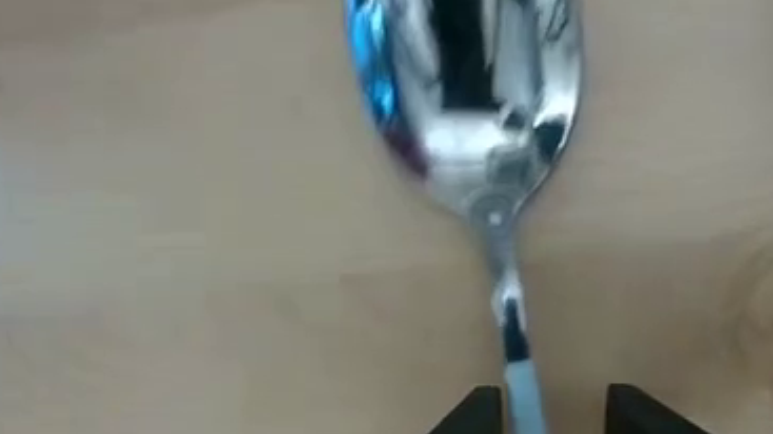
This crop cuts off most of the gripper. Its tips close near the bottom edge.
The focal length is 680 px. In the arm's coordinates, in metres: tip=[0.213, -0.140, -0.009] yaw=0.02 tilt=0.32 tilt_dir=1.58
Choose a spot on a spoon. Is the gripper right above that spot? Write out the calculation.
Spoon: at (472, 57)
Spot straight below the gripper: (536, 400)
Offset right in the image: about -0.011 m
Offset up in the image: about 0.058 m
Image right, in the arm's axes = (cos(yaw), sin(yaw)) = (cos(0.02), sin(0.02)) = (1.000, 0.020)
Image up, in the arm's axes = (-sin(yaw), cos(yaw)) = (-0.020, 1.000)
Move = offset right * image right + offset up * image up = -0.011 * (1.000, 0.020) + 0.058 * (-0.020, 1.000) = (-0.012, 0.058) m
Goal = tip + move = (0.213, -0.140) + (-0.012, 0.058) = (0.201, -0.082) m
Length of the move = sqrt((-0.012)^2 + 0.058^2) = 0.059 m
Lined up (within 0.02 m)? 0.059 >= 0.02, so no
